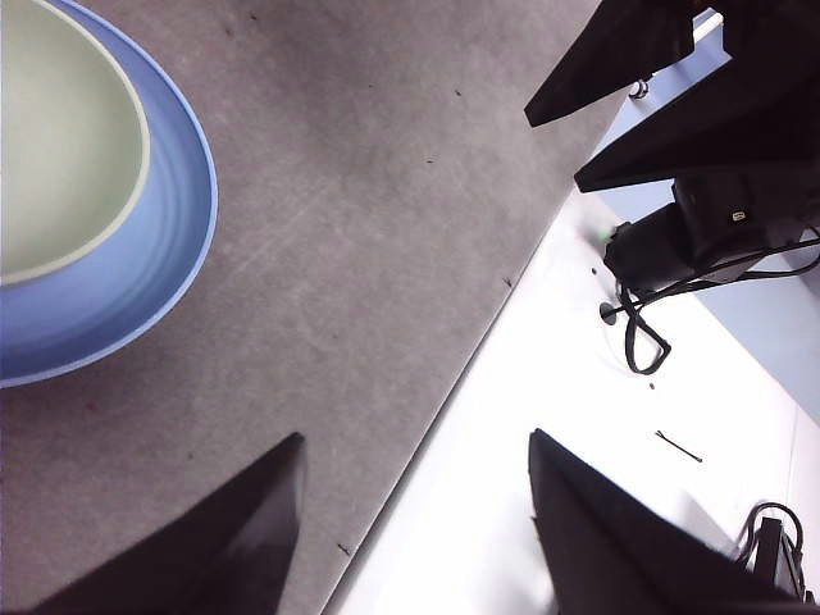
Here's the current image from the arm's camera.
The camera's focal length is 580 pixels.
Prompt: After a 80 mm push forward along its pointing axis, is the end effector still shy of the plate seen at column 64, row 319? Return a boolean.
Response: true

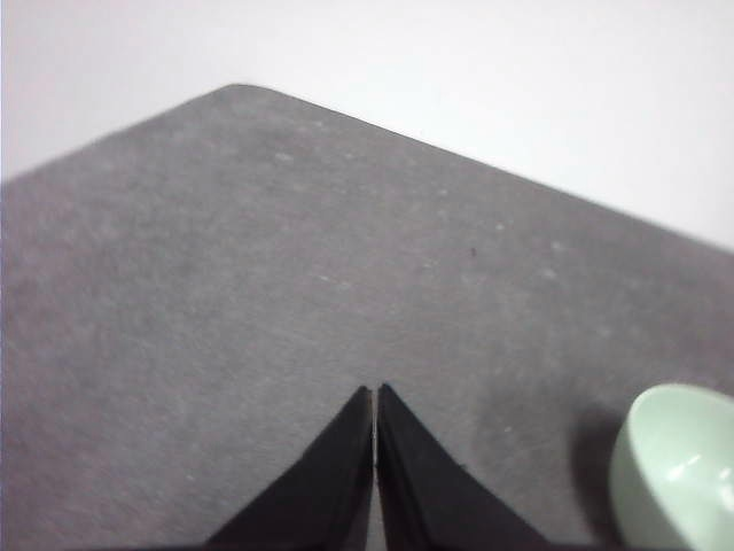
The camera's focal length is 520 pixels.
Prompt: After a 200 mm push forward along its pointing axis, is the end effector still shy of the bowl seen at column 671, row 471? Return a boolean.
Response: false

